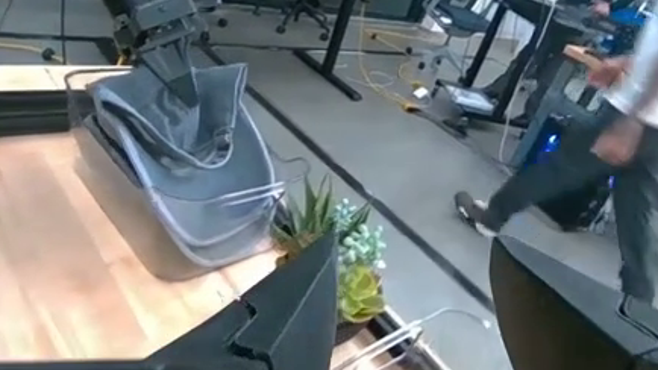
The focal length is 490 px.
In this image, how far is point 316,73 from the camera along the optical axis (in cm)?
365.2

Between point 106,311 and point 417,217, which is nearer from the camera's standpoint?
point 106,311

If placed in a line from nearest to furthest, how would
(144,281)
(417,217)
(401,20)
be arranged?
1. (144,281)
2. (417,217)
3. (401,20)

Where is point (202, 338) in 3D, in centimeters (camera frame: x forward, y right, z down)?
(6.4, -1.6, 1.9)

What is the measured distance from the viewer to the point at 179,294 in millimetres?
479

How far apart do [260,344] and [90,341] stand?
1.349ft

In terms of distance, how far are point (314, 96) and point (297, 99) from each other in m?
0.163

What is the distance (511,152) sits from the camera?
3.481 m

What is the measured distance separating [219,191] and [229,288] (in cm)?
10.6

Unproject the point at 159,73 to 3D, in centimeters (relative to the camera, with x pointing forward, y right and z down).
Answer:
(48.1, -16.0, -10.7)

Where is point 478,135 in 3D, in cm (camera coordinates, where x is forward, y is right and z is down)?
(355.6, 111.1, -36.7)

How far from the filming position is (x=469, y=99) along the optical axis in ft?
12.168

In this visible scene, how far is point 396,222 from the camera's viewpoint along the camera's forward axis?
2.324 m

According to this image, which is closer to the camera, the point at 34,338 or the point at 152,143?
the point at 34,338

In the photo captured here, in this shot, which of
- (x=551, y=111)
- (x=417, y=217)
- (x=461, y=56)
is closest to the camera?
(x=417, y=217)

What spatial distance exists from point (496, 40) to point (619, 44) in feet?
3.732

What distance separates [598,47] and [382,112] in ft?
4.745

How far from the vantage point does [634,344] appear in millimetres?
59

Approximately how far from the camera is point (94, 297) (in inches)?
17.76

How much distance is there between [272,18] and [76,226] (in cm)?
425.3

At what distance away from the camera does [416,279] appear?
2017 millimetres

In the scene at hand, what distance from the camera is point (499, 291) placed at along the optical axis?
0.319ft

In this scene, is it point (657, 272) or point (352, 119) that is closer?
point (657, 272)
